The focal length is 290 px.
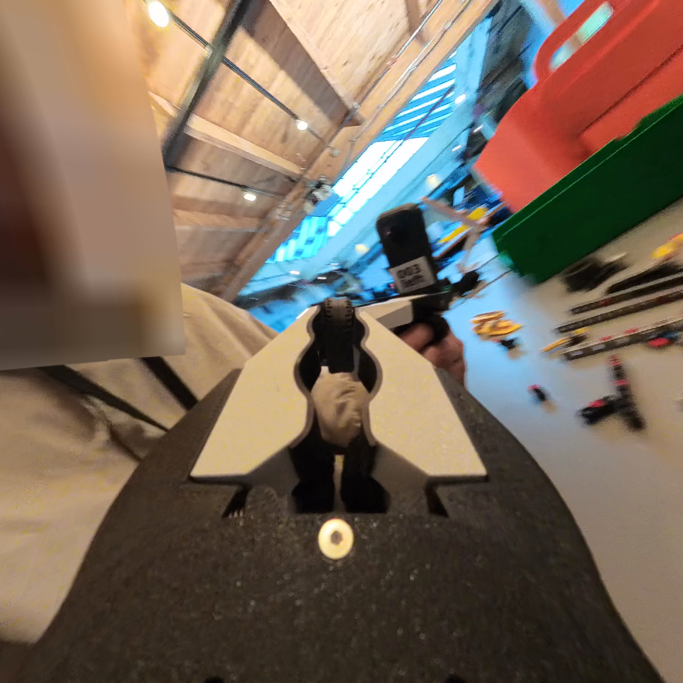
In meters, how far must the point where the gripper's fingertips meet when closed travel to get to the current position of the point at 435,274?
0.169

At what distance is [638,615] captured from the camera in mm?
109

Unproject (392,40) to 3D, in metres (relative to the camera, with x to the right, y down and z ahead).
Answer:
(0.681, -4.020, 3.821)

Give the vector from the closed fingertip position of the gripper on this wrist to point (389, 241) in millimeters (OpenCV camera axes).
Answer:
(48, -83, 128)

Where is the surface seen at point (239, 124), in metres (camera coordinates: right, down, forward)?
(-1.189, -2.534, 3.343)

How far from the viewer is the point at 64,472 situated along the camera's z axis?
20.3cm

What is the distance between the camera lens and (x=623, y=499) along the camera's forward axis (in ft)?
0.471

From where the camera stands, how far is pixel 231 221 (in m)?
4.550

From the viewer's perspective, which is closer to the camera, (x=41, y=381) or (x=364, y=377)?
(x=364, y=377)

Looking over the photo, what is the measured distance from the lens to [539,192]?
0.704m

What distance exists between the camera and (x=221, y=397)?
0.275 feet

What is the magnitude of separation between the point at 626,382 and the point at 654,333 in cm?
5.5

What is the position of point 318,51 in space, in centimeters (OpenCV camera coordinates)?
(-24.1, -300.0, 296.0)

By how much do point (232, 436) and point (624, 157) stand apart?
1.867 feet

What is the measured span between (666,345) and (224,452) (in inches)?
11.48

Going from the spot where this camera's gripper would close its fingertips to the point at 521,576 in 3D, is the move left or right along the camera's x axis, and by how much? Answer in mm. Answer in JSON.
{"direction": "right", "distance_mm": 29}

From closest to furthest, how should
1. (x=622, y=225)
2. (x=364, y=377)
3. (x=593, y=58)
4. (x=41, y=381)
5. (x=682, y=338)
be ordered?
(x=364, y=377), (x=682, y=338), (x=41, y=381), (x=622, y=225), (x=593, y=58)

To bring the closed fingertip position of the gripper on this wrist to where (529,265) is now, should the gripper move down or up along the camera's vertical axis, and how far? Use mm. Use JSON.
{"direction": "up", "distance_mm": 107}

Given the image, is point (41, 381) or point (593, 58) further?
point (593, 58)

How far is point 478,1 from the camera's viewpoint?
379.1 cm

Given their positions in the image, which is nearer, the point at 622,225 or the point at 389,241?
the point at 389,241

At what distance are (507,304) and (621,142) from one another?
36.3 centimetres

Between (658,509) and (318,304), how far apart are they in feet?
0.603

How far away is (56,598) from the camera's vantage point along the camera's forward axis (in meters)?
0.159

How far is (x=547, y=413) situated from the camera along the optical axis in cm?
22.6

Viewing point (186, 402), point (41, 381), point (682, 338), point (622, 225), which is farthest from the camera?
point (622, 225)

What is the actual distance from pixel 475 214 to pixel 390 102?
8.882 ft
